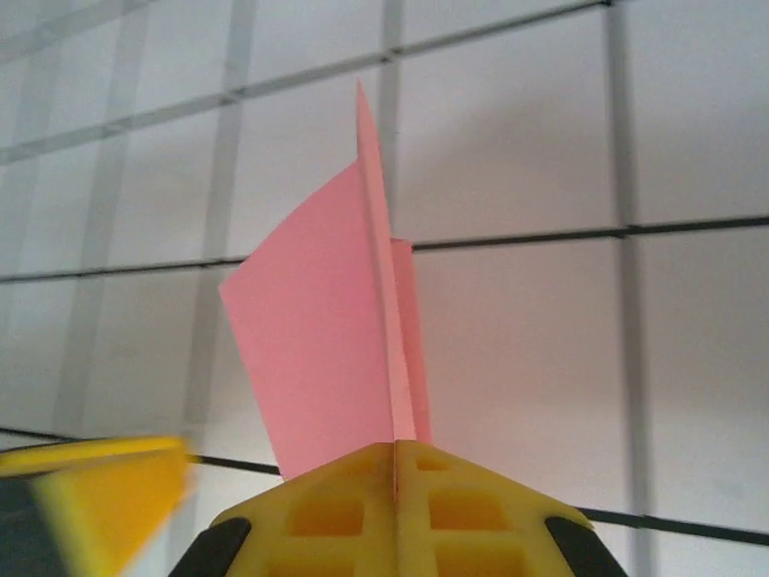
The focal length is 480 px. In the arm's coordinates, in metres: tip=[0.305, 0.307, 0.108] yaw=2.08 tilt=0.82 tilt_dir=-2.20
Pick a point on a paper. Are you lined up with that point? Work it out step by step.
Paper: at (325, 349)
Where the gripper would land if lowered straight down: (499, 443)
Error right in the picture ≈ -0.078 m
Error up in the picture ≈ 0.043 m
Picture right, in the arm's axes = (cos(yaw), sin(yaw)) = (cos(2.08), sin(2.08)) = (-0.487, 0.873)
Picture up, in the arm's axes = (-sin(yaw), cos(yaw)) = (-0.873, -0.487)
Move = error right * picture right + error up * picture up = -0.078 * (-0.487, 0.873) + 0.043 * (-0.873, -0.487) = (0.000, -0.089) m
Goal = tip + move = (0.305, 0.307) + (0.000, -0.089) = (0.305, 0.218) m
Distance to move = sqrt(0.000^2 + (-0.089)^2) = 0.089 m
Lined up (within 0.02 m)? 0.089 >= 0.02, so no
